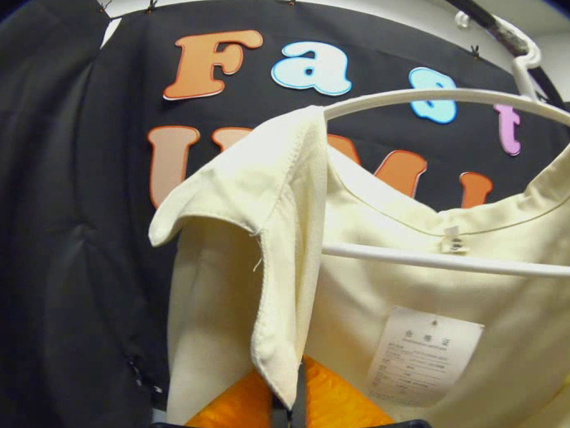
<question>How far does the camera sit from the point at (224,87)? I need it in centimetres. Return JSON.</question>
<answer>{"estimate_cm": 71.5}</answer>
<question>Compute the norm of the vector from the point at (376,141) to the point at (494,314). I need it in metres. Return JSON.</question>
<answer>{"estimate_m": 0.730}</answer>
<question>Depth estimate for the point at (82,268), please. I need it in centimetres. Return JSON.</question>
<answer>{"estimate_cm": 66.2}</answer>
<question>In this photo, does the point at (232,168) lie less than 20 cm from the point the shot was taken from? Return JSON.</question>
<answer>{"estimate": true}</answer>
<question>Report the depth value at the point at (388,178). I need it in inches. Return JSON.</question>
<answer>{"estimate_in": 29.3}</answer>
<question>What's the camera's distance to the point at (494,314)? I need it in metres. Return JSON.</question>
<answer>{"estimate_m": 0.099}</answer>
